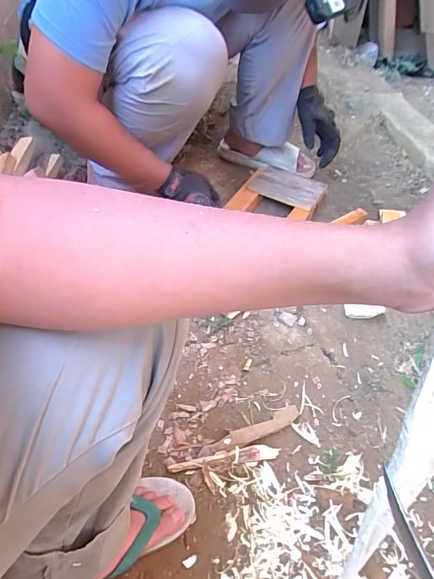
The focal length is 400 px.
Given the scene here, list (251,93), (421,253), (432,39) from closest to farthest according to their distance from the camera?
(421,253) < (251,93) < (432,39)

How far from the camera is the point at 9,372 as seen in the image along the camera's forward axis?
27.0 cm

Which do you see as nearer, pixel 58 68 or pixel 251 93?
pixel 58 68

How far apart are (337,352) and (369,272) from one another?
2.032 ft

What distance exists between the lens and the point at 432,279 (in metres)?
0.208

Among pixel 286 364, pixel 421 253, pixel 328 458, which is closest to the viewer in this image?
pixel 421 253

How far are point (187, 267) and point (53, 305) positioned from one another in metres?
0.085

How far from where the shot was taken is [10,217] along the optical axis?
0.755ft

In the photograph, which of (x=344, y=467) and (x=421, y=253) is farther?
(x=344, y=467)

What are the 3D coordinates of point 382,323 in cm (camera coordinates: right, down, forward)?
(34.9, 7.1, 84.6)

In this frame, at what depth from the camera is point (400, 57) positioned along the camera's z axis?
1.540 meters

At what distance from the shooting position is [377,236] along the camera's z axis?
22.1 cm

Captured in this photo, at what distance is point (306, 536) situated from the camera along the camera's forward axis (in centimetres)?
57.2

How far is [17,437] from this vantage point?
0.275 meters

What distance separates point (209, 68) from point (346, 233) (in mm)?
489

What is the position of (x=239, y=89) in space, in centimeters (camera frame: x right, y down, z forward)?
(5.5, -48.1, 96.4)

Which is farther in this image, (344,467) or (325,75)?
(325,75)

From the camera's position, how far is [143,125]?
28.34 inches

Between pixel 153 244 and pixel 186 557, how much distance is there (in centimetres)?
52.1

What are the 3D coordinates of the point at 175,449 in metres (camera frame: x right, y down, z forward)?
(-0.070, 0.268, 0.669)

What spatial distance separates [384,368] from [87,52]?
0.755 metres

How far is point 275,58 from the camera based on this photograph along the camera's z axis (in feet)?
2.757

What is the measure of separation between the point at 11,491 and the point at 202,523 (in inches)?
15.56
